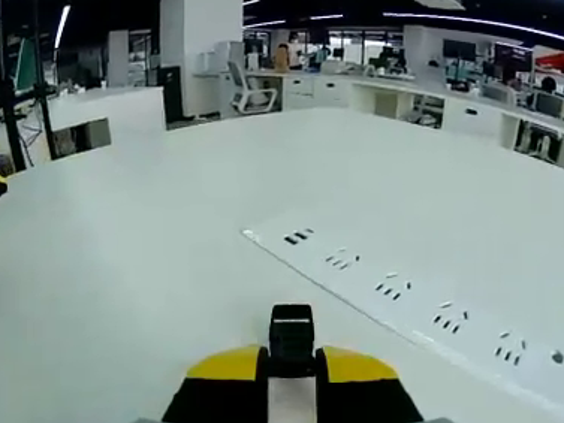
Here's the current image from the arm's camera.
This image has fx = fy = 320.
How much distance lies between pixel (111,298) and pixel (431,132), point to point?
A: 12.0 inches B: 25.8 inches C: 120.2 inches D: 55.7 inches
B
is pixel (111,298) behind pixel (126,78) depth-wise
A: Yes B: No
B
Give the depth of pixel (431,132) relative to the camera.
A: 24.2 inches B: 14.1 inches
A
